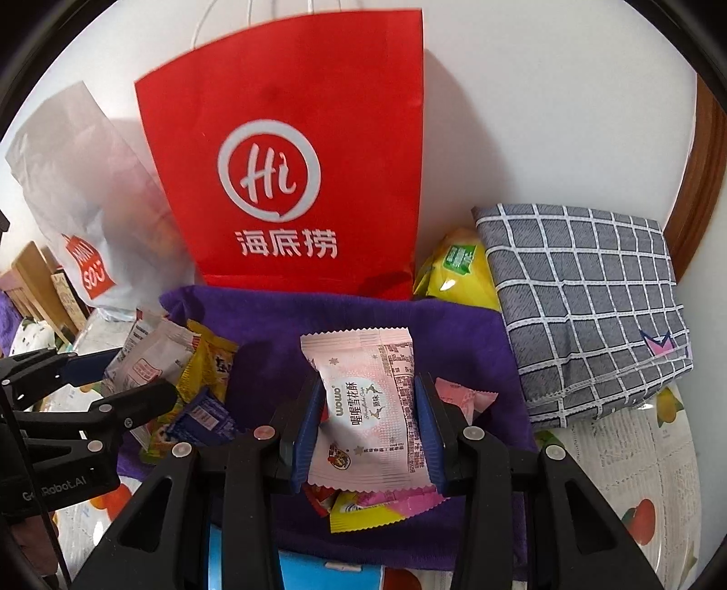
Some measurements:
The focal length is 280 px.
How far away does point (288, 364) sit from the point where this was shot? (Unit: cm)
24 centimeters
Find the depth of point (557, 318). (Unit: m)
0.21 meters
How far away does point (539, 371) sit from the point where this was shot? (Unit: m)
0.19 meters
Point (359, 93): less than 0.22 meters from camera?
yes
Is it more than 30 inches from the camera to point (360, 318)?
no
